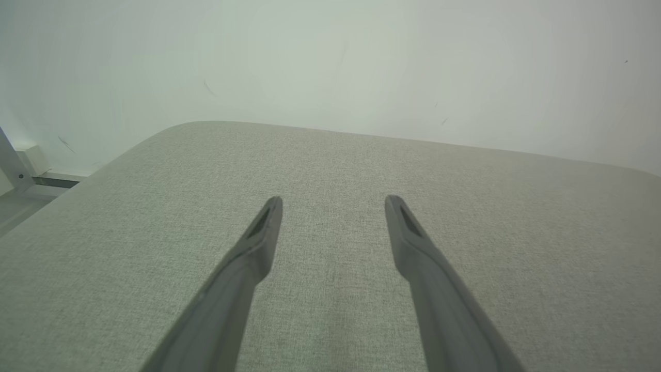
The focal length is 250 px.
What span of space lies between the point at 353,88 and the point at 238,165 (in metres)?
0.375

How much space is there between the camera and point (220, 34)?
1.707 ft

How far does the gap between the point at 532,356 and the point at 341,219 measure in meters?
0.179

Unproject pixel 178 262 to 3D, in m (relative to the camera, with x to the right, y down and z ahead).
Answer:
(-0.124, 0.054, 0.201)

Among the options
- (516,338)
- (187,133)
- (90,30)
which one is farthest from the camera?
(90,30)

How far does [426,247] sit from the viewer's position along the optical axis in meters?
0.078

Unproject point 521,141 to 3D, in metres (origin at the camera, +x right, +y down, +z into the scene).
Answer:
(0.497, -0.141, 0.633)

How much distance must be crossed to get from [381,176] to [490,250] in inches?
5.63

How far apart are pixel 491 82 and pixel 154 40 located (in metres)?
0.759

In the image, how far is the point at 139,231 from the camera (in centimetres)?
22.5

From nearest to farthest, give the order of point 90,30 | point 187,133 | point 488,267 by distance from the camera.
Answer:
point 488,267
point 187,133
point 90,30

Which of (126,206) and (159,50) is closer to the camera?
(126,206)

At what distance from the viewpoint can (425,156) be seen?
386 millimetres

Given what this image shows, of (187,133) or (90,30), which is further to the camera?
(90,30)

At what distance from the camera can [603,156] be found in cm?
64.4

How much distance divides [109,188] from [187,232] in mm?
141

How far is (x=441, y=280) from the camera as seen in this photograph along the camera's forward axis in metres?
0.068

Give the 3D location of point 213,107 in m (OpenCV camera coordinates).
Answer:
(-0.286, -0.218, 0.604)

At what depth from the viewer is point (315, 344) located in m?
0.165

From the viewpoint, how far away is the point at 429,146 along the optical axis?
0.427 m

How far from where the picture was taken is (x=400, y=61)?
0.543 metres

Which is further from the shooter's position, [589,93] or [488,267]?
[589,93]

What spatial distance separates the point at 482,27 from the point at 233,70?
0.543m
